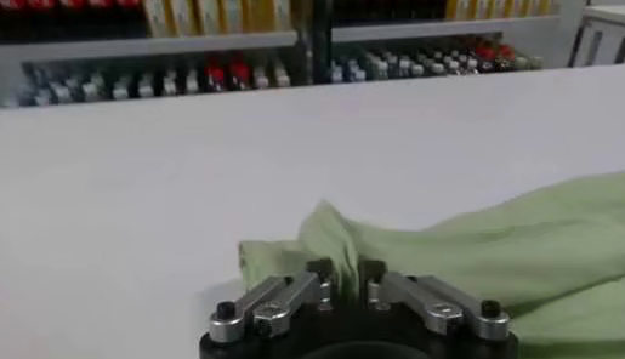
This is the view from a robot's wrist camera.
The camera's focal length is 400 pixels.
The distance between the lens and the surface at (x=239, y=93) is 571 mm.
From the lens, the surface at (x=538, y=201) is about 349 mm away.
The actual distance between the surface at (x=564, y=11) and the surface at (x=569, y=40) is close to 105 mm.
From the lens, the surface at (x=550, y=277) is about 276 mm away.
